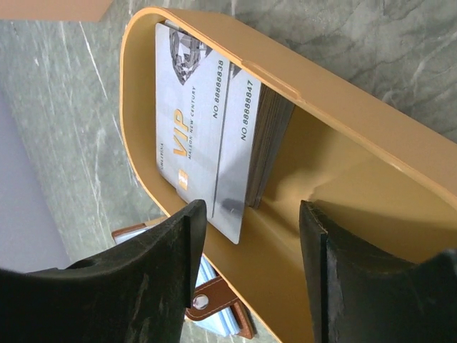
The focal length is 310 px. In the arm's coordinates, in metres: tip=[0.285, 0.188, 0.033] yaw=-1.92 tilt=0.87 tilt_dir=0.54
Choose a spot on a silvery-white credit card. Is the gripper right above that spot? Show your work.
Silvery-white credit card: at (245, 85)
Going straight down, the gripper lands at: (252, 208)
Error right in the picture: about 0.009 m (measured in the arm's xy plane; from this camera angle, the point appears left of the landing spot)
Error up in the picture: about 0.059 m
Picture right, in the arm's axes = (cos(yaw), sin(yaw)) = (cos(-1.92), sin(-1.92)) = (-0.342, -0.940)
Picture up, in the arm's axes = (-sin(yaw), cos(yaw)) = (0.940, -0.342)
Move = error right * picture right + error up * picture up = 0.009 * (-0.342, -0.940) + 0.059 * (0.940, -0.342) = (0.052, -0.029) m
Goal = tip + move = (0.285, 0.188) + (0.052, -0.029) = (0.337, 0.159) m
Length of the move = sqrt(0.052^2 + (-0.029)^2) = 0.060 m
Lined up (within 0.02 m)? 0.060 >= 0.02, so no
